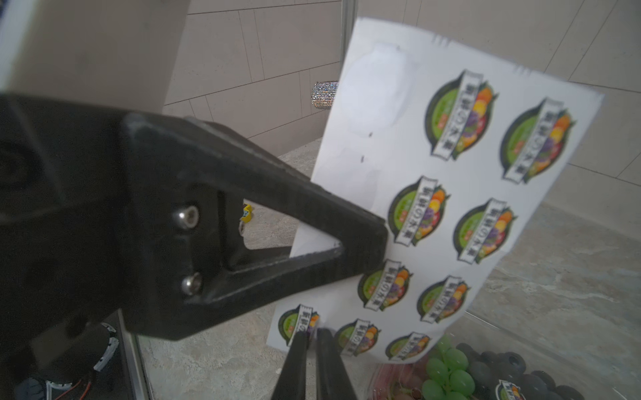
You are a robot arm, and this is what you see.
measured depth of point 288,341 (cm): 10
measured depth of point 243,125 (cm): 60
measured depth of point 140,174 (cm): 6
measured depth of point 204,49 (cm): 47
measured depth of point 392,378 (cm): 22
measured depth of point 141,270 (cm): 7
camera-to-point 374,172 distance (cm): 8
